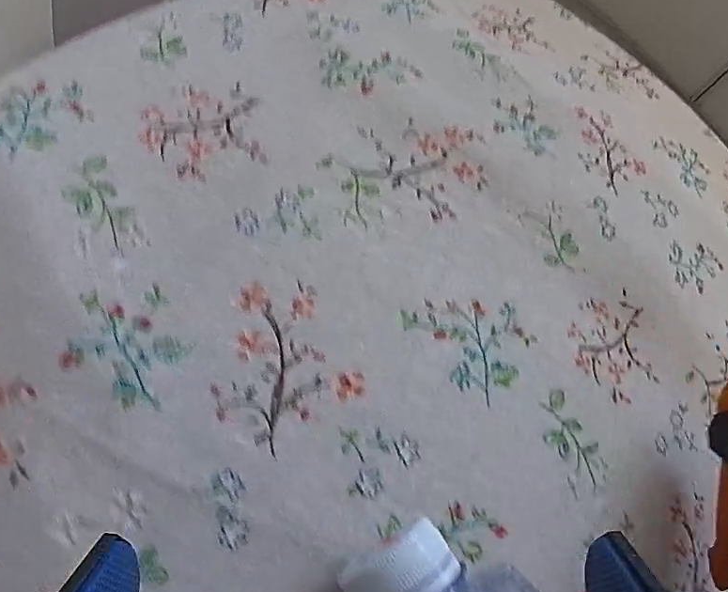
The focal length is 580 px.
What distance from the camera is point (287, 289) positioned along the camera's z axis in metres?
0.21

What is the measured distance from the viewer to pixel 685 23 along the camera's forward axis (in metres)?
0.74

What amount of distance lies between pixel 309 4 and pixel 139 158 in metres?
0.14

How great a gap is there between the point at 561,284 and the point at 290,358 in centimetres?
13.0

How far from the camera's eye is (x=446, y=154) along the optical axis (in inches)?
10.30

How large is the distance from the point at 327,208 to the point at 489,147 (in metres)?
0.09

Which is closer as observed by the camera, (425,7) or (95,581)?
(95,581)

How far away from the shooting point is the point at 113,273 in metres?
0.18

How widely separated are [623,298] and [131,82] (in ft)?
0.80

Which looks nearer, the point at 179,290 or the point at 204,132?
the point at 179,290

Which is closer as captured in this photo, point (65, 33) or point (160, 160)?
point (160, 160)

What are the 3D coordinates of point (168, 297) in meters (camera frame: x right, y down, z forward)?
(-0.066, -0.001, 0.188)

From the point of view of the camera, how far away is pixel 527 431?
213mm

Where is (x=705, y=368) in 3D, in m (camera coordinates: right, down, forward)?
(0.176, 0.032, 0.261)

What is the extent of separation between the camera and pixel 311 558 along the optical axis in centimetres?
16.6

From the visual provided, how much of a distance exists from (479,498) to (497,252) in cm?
10.6

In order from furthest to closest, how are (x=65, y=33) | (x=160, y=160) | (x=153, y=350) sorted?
(x=65, y=33)
(x=160, y=160)
(x=153, y=350)

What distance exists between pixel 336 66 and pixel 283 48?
0.089 feet

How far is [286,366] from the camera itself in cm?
19.2

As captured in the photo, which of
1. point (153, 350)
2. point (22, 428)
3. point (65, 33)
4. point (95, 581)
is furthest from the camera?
point (65, 33)

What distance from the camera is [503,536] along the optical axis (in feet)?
0.62

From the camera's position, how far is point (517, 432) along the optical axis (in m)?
0.21

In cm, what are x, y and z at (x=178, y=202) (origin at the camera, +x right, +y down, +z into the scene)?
(-6.8, -3.6, 20.7)
